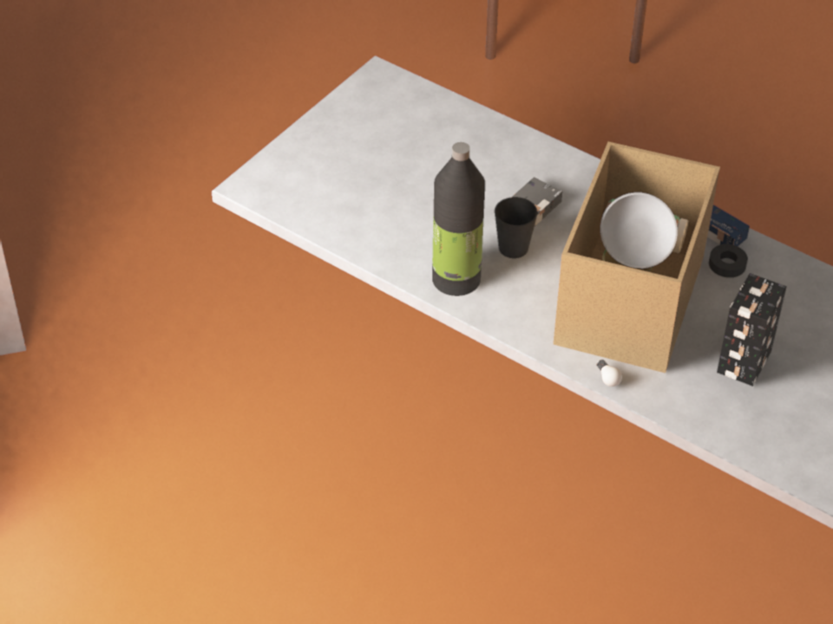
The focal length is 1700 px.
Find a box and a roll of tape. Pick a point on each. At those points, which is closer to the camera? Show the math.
Box: pixel (751, 328), depth ≈ 280.5 cm
Roll of tape: pixel (730, 254), depth ≈ 309.9 cm
Comparison: 280.5 < 309.9
Closer: box
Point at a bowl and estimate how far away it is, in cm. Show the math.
Pixel: (639, 230)
Edge pixels: (600, 230), (676, 230)
Apparent size = 676 - 600 = 76 px
True size ≈ 12.9 cm
Depth = focal length × true size / apparent size = 1700 × 12.9 / 76 = 288.6 cm
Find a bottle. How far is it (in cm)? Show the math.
Pixel: (458, 224)
Edge pixels: (433, 218), (483, 220)
Apparent size = √((483 - 433)² + (220 - 218)²) = 50 px
True size ≈ 8.6 cm
Depth = focal length × true size / apparent size = 1700 × 8.6 / 50 = 292.4 cm
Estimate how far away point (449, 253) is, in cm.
296.2
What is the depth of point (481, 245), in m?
2.982
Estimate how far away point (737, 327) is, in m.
2.817
